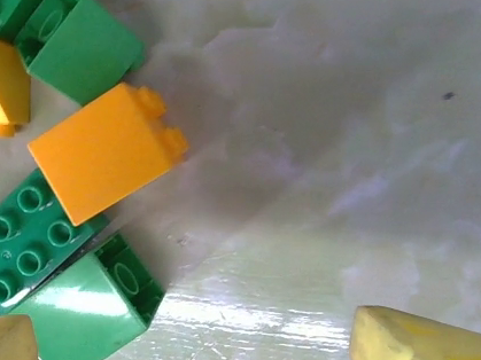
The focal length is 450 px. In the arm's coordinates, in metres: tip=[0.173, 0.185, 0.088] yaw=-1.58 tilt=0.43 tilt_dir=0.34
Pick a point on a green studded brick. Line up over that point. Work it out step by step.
Green studded brick: pixel (91, 312)
Where the gripper would land: (223, 245)
Error right in the picture ≈ -0.042 m
Error up in the picture ≈ -0.015 m
Picture right, in the arm's axes = (cos(yaw), sin(yaw)) = (cos(-1.58), sin(-1.58)) = (-0.009, -1.000)
Picture up, in the arm's axes = (-sin(yaw), cos(yaw)) = (1.000, -0.009)
Move = error right × picture right + error up × picture up = -0.042 × (-0.009, -1.000) + (-0.015) × (1.000, -0.009) = (-0.015, 0.042) m
Target = tip + move = (0.173, 0.185) + (-0.015, 0.042) = (0.158, 0.227) m
Distance to move = √((-0.015)² + 0.042²) = 0.045 m
Lined up to begin with (within 0.02 m)? 0.045 ≥ 0.02, so no
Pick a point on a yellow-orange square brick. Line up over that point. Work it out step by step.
Yellow-orange square brick: pixel (107, 150)
Where the gripper would land: (223, 245)
Error right in the picture ≈ -0.034 m
Error up in the picture ≈ 0.039 m
Picture right, in the arm's axes = (cos(yaw), sin(yaw)) = (cos(-1.58), sin(-1.58)) = (-0.009, -1.000)
Picture up, in the arm's axes = (-sin(yaw), cos(yaw)) = (1.000, -0.009)
Move = error right × picture right + error up × picture up = -0.034 × (-0.009, -1.000) + 0.039 × (1.000, -0.009) = (0.039, 0.034) m
Target = tip + move = (0.173, 0.185) + (0.039, 0.034) = (0.212, 0.219) m
Distance to move = √(0.039² + 0.034²) = 0.052 m
Lined up to begin with (within 0.02 m)? 0.052 ≥ 0.02, so no
